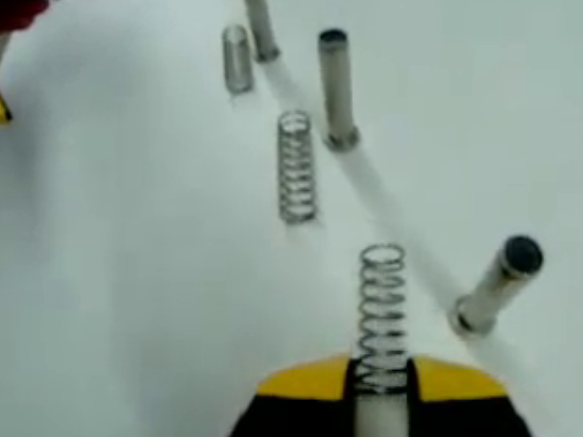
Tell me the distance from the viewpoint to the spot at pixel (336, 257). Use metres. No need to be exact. Estimated at 0.15 metres.
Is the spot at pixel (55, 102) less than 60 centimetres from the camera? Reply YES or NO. YES.
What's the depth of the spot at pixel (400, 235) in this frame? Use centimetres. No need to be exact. I'd say 15 centimetres.
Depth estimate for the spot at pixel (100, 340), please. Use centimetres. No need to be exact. Depth: 15 centimetres.
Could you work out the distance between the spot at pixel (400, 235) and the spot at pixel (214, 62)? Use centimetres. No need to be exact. Looks like 16 centimetres.
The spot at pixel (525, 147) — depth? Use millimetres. 160 millimetres from the camera.
